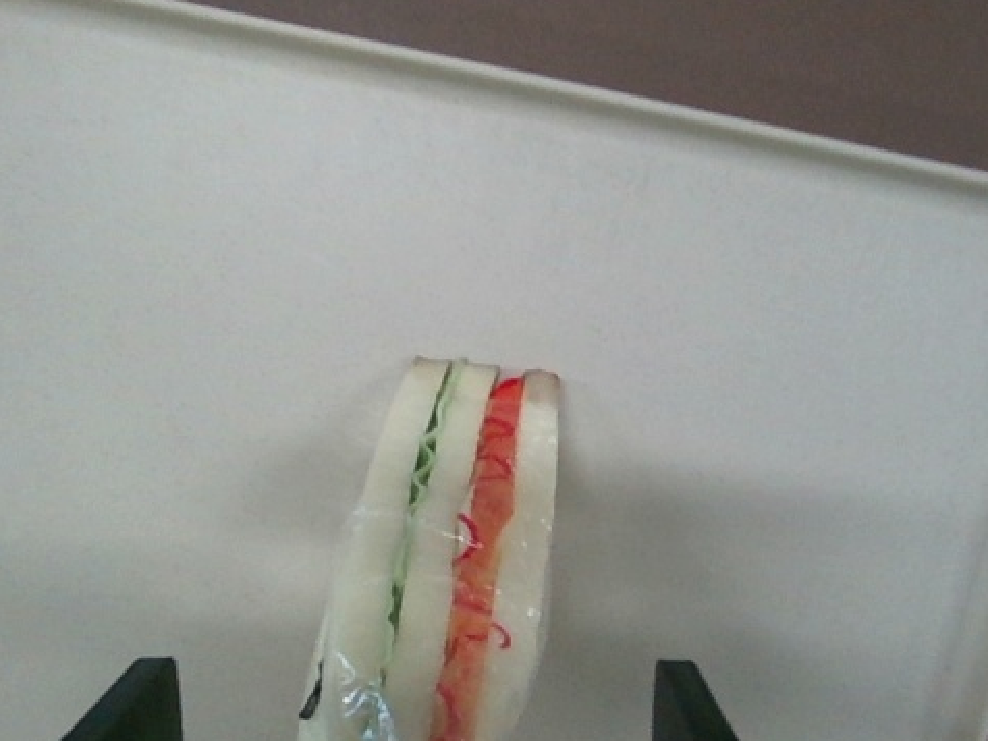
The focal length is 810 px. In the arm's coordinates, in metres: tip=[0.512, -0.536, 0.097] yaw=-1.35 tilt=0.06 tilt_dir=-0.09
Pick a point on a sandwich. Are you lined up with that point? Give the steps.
Sandwich: pixel (430, 632)
Where the gripper would land: (428, 626)
Offset right in the picture ≈ 0.001 m
Offset up in the picture ≈ -0.001 m
Picture right, in the arm's axes = (cos(yaw), sin(yaw)) = (cos(-1.35), sin(-1.35)) = (0.219, -0.976)
Picture up, in the arm's axes = (-sin(yaw), cos(yaw)) = (0.976, 0.219)
Move = offset right × picture right + offset up × picture up = 0.001 × (0.219, -0.976) + (-0.001) × (0.976, 0.219) = (-0.001, -0.001) m
Goal = tip + move = (0.512, -0.536) + (-0.001, -0.001) = (0.511, -0.537) m
Distance to move = √((-0.001)² + (-0.001)²) = 0.001 m
Lined up (within 0.02 m)? 0.001 < 0.02, so yes
